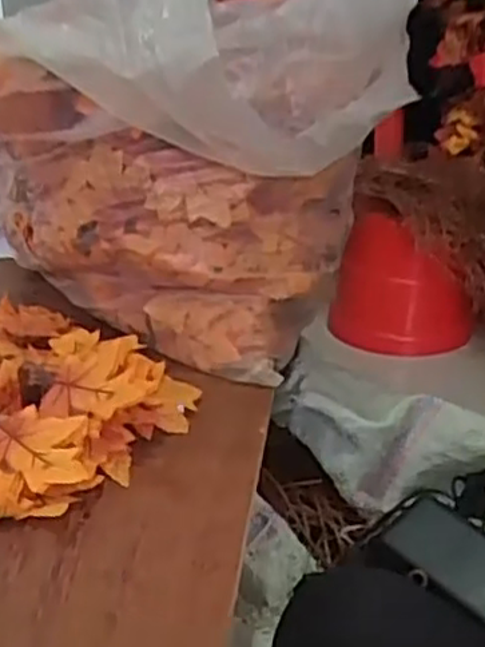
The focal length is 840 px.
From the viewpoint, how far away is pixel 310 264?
830 millimetres

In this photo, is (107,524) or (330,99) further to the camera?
(330,99)

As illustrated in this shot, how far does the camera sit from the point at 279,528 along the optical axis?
2.498 feet

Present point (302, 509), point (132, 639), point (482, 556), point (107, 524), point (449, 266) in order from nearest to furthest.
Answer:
point (132, 639)
point (107, 524)
point (482, 556)
point (302, 509)
point (449, 266)

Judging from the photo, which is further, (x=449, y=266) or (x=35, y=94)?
(x=449, y=266)

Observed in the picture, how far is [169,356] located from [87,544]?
0.966 ft

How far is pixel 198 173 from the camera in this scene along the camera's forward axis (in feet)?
2.554

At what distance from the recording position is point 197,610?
19.22 inches

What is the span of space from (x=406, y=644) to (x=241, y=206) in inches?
17.92

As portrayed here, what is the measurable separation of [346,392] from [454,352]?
3.738 ft

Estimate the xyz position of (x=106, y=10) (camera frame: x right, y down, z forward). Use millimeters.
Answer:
(-119, -269, 753)

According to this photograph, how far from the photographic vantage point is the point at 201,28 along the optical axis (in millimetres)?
693

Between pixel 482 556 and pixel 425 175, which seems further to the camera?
pixel 425 175

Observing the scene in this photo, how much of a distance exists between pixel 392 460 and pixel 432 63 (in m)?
1.494

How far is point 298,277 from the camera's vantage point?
80.9cm

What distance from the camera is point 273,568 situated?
0.717 metres

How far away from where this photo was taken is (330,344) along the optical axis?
6.295ft

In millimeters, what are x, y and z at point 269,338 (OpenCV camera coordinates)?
(24, 15, 784)

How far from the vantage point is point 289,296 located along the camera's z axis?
0.804 meters

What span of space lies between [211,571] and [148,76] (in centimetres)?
41.2

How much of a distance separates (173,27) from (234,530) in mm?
401

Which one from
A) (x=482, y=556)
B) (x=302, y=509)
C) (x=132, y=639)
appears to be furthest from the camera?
(x=302, y=509)

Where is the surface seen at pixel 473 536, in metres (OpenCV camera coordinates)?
(0.213, 0.196, 0.769)
